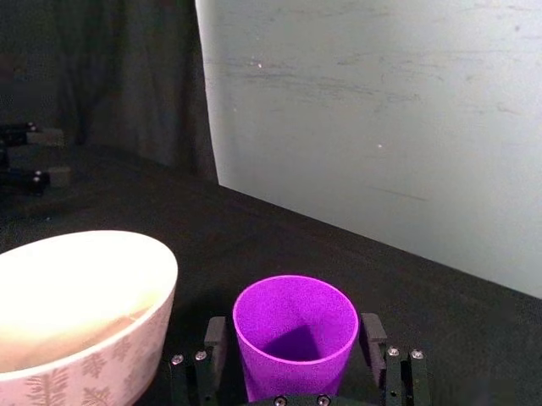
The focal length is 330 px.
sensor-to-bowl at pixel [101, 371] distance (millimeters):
160
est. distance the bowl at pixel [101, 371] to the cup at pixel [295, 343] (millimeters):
96
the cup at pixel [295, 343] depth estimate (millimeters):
174
